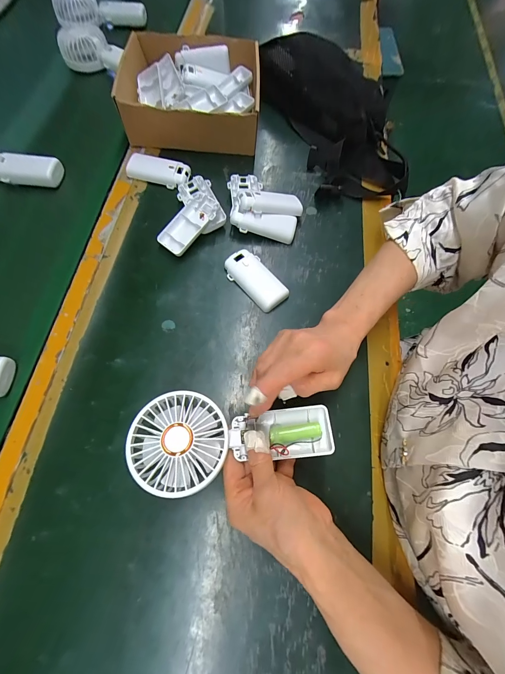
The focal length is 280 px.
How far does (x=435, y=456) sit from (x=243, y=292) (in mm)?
269

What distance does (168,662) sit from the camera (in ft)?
0.795

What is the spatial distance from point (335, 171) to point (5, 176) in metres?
0.512

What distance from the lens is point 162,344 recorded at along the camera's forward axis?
0.347 metres

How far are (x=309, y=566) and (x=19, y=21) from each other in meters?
1.199

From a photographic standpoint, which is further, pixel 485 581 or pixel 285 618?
pixel 285 618

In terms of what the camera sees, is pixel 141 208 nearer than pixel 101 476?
No

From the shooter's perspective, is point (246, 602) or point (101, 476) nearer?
point (246, 602)

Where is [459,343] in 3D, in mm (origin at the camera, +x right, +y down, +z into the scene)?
(182, 6, 247)

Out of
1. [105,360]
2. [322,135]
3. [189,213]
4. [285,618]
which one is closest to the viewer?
[285,618]

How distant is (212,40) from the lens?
497mm

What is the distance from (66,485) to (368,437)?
32.2 centimetres

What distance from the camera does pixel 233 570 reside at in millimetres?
266

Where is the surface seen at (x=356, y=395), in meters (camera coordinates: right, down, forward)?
(0.121, 0.069, 0.328)

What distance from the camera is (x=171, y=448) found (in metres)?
0.238

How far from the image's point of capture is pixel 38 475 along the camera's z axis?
28.7 cm

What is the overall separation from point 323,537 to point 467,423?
140 mm

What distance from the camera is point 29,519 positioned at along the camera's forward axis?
274 millimetres

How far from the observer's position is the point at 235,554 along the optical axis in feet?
0.887

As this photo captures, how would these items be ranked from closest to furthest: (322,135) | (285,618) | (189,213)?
(285,618) < (189,213) < (322,135)

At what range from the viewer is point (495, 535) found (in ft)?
0.581

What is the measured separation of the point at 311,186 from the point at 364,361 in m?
0.309

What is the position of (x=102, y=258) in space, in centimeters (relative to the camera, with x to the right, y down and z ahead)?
(-20.5, -10.8, 38.4)
